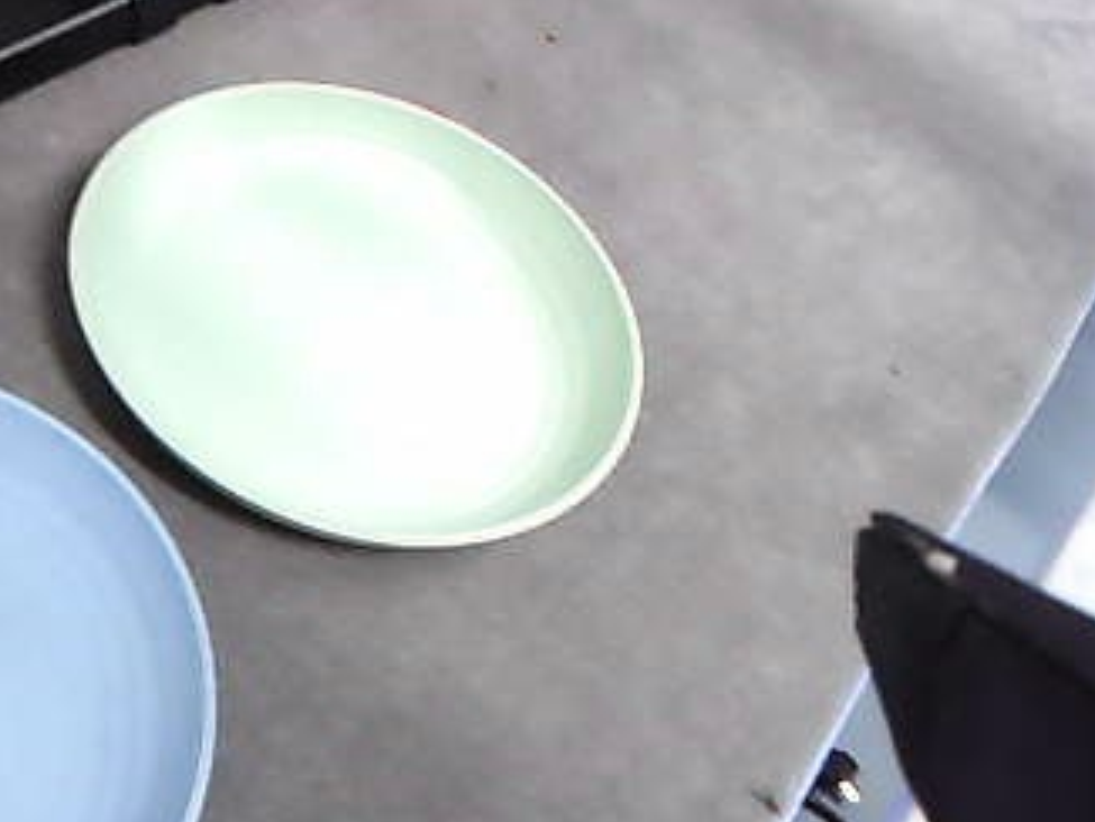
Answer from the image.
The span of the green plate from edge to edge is 20 cm.
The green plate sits 54 cm from the camera.
